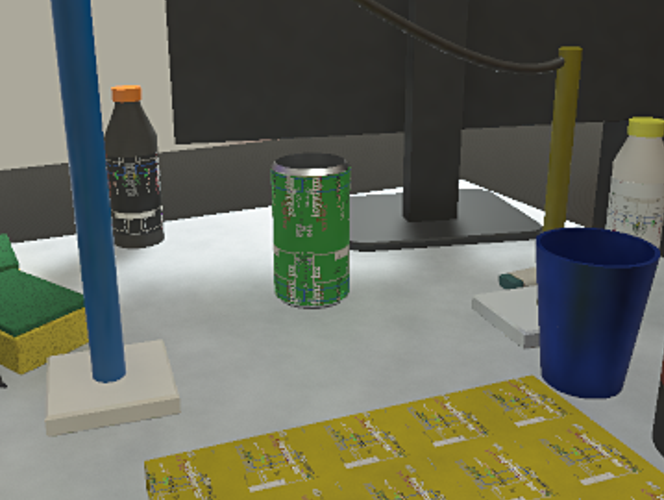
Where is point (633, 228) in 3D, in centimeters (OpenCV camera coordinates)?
(27.9, -2.1, 69.9)

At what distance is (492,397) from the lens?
1.494 ft

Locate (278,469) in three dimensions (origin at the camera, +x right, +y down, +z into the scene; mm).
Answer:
(-29, 115, 386)

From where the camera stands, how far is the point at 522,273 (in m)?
0.658

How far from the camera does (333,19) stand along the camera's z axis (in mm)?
728

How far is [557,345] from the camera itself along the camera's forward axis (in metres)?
0.487

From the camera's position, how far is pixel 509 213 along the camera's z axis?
825 millimetres

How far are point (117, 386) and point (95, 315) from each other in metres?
0.050

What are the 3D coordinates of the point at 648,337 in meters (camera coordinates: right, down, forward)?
(0.237, 0.065, 0.573)

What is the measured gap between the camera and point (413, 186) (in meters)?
0.782

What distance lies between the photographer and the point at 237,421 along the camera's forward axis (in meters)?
0.460

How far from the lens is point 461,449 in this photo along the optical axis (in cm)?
40.7

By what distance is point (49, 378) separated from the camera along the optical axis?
1.556ft
